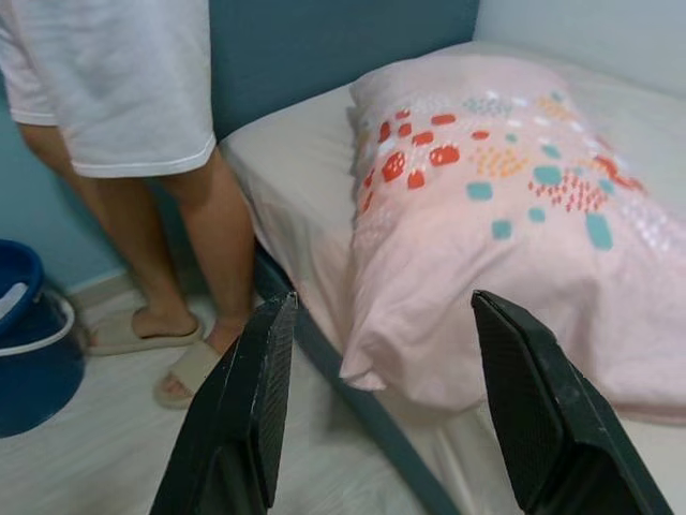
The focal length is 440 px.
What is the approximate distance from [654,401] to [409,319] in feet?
0.730

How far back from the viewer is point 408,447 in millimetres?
675

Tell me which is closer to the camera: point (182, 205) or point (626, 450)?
point (626, 450)

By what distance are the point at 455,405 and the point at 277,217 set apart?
43.7cm

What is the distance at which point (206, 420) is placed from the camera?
0.234 ft

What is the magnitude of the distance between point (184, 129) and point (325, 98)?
1.543 ft

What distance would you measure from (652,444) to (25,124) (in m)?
0.930

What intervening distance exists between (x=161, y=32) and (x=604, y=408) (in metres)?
0.576

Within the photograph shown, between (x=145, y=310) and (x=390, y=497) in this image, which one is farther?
(x=145, y=310)

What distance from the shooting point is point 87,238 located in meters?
1.005

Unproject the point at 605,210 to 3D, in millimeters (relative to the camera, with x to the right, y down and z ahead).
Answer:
(249, -40, 413)

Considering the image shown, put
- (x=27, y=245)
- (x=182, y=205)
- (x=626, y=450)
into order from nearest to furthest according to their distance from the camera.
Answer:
(x=626, y=450)
(x=182, y=205)
(x=27, y=245)

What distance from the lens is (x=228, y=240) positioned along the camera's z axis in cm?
78.4

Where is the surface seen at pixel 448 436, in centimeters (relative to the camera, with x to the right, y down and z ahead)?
(12.9, 22.7, 53.9)

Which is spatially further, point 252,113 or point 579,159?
point 252,113

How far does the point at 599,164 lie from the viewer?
475 millimetres

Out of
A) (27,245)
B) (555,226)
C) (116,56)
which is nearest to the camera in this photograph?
(555,226)

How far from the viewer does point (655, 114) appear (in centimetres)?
87.9

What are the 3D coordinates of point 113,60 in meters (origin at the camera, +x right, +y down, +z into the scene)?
(-0.274, -0.228, 0.510)

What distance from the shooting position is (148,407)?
0.893 meters

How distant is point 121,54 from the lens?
506mm

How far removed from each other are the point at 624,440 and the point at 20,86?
2.781 feet

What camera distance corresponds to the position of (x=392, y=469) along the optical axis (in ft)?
2.615
